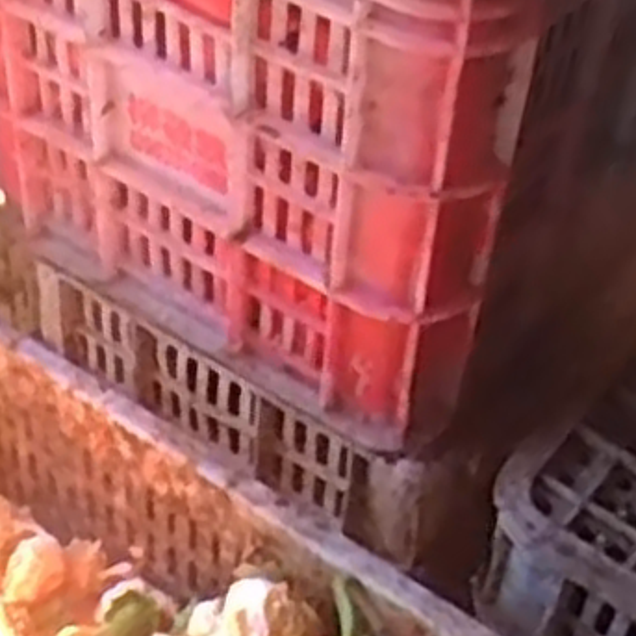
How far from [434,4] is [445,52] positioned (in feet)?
0.079

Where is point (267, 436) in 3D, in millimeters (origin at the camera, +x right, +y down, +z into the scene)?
(-31, 72, 773)

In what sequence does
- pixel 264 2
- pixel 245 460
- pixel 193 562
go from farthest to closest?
pixel 245 460
pixel 193 562
pixel 264 2

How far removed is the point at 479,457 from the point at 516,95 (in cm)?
25.0

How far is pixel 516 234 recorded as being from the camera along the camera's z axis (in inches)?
27.53

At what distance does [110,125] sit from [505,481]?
29.5 centimetres

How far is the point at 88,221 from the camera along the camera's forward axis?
76.3 cm

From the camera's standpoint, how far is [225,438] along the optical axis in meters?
0.813

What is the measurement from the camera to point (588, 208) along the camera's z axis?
29.48 inches

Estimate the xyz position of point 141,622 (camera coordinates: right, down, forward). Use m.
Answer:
(-0.102, 0.176, 0.742)

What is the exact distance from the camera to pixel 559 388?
28.95 inches

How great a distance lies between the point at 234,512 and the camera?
2.239ft

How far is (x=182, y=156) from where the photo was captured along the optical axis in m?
0.665

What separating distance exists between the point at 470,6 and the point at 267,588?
303mm

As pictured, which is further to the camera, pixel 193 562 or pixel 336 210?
pixel 193 562

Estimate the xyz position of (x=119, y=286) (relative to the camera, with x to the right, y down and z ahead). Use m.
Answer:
(-0.121, -0.019, 0.763)

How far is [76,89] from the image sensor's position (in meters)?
0.690

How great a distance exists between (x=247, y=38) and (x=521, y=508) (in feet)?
0.968

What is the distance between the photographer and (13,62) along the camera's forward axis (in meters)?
0.701

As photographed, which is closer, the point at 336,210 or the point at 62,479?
the point at 336,210

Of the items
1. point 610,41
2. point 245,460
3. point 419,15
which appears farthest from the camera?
point 245,460

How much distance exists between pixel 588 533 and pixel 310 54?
0.303 meters

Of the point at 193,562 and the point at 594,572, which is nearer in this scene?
the point at 594,572
